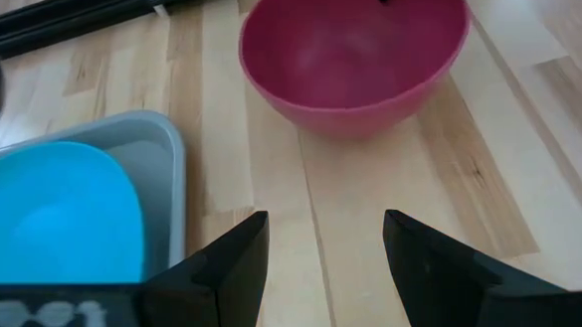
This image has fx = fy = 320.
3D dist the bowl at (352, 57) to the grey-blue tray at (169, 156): 7.2 in.
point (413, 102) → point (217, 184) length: 6.4 in.
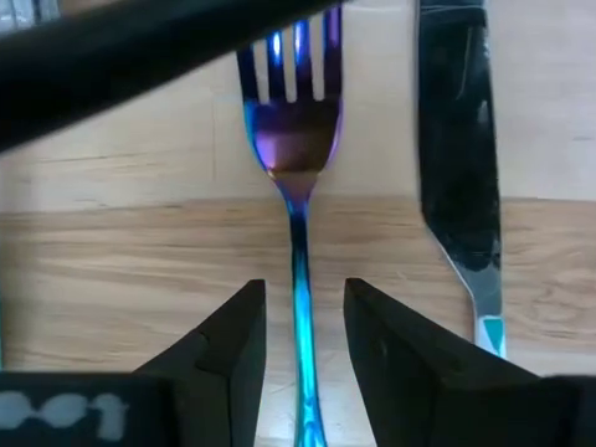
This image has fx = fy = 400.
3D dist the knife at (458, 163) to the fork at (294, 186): 1.7 in.
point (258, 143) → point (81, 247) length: 2.6 in.
